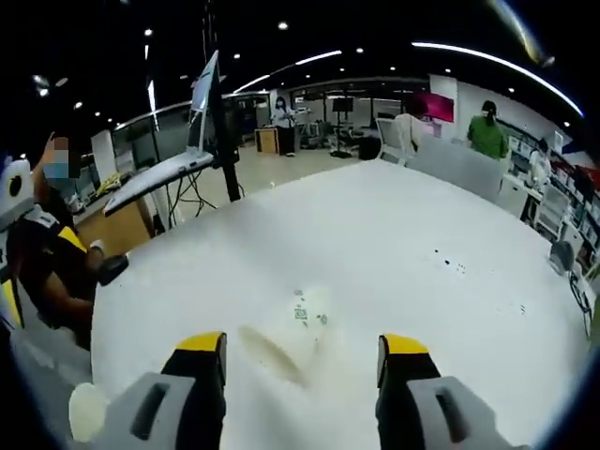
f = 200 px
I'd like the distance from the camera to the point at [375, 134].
3241 mm
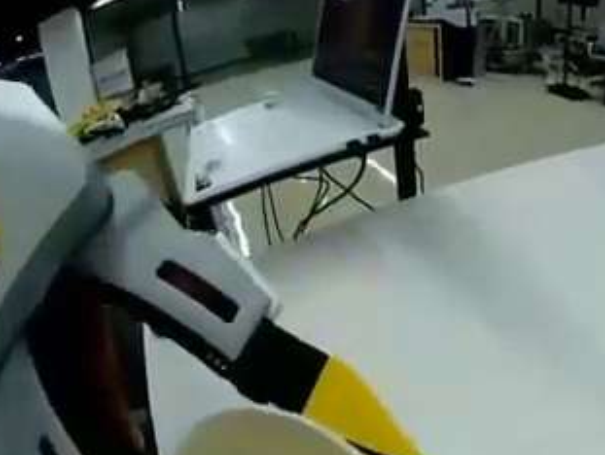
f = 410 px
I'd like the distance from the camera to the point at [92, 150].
1657 mm
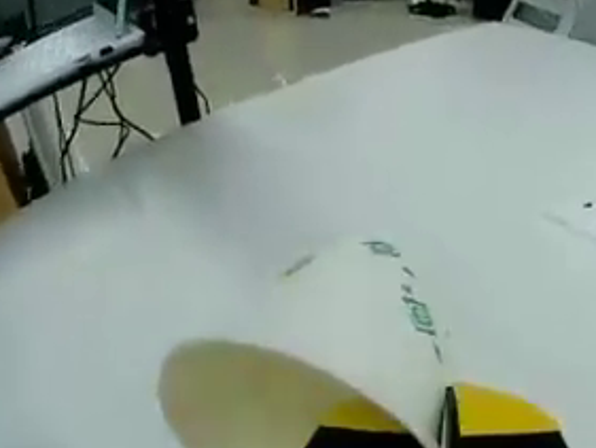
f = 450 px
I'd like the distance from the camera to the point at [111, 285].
369 mm
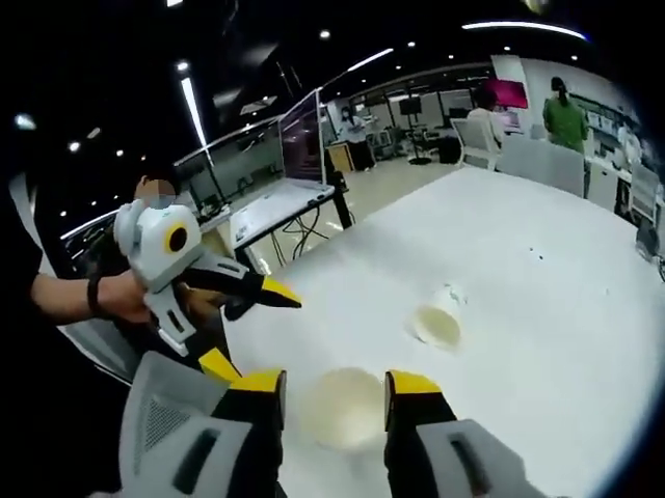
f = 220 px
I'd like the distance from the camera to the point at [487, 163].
1400 mm
